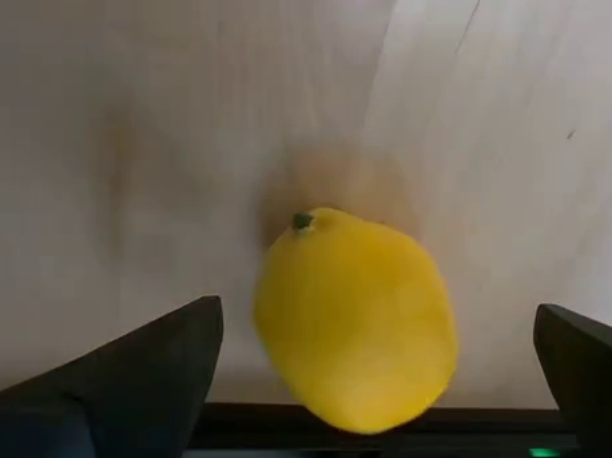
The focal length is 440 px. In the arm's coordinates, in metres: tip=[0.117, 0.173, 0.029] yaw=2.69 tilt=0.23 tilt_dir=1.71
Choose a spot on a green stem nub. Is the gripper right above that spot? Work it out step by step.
Green stem nub: at (303, 218)
Spot straight below the gripper: (387, 316)
Gap right in the image ≈ -0.019 m
Gap up in the image ≈ 0.019 m
Image right, in the arm's axes = (cos(yaw), sin(yaw)) = (cos(2.69), sin(2.69)) = (-0.900, 0.436)
Image up, in the arm's axes = (-sin(yaw), cos(yaw)) = (-0.436, -0.900)
Move = gap right × image right + gap up × image up = -0.019 × (-0.900, 0.436) + 0.019 × (-0.436, -0.900) = (0.009, -0.025) m
New position = tip + move = (0.117, 0.173) + (0.009, -0.025) = (0.126, 0.148) m
Length of the move = √(0.009² + (-0.025)²) = 0.027 m
Lined up (within 0.02 m)? 0.027 ≥ 0.02, so no
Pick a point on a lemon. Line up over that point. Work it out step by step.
Lemon: at (354, 314)
Spot straight below the gripper: (387, 316)
Gap right in the image ≈ -0.008 m
Gap up in the image ≈ 0.001 m
Image right, in the arm's axes = (cos(yaw), sin(yaw)) = (cos(2.69), sin(2.69)) = (-0.900, 0.436)
Image up, in the arm's axes = (-sin(yaw), cos(yaw)) = (-0.436, -0.900)
Move = gap right × image right + gap up × image up = -0.008 × (-0.900, 0.436) + 0.001 × (-0.436, -0.900) = (0.007, -0.004) m
New position = tip + move = (0.117, 0.173) + (0.007, -0.004) = (0.124, 0.169) m
Length of the move = √(0.007² + (-0.004)²) = 0.008 m
Lined up already (within 0.02 m)? 0.008 < 0.02, so yes
